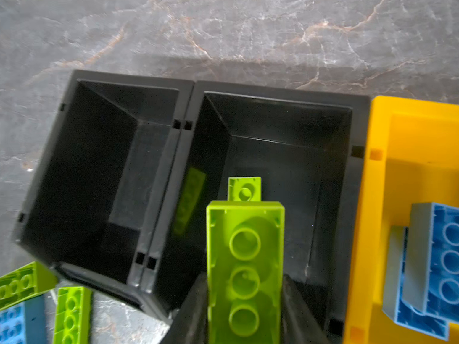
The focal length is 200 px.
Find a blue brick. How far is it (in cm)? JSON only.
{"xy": [20, 321], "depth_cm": 20.8}
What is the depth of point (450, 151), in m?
0.139
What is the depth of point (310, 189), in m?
0.189
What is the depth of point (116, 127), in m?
0.217
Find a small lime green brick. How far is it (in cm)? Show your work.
Location: (30, 281)
Edge pixels: (12, 271), (24, 300)
Size in pixels = √((24 − 12)² + (300 − 271)²) = 31 px
True size ≈ 3.4 cm
Distance from the camera = focal length × true size ÷ size in pixels = 200 × 3.4 ÷ 31 = 21.9 cm
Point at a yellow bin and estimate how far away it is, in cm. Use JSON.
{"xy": [458, 156], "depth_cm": 14.3}
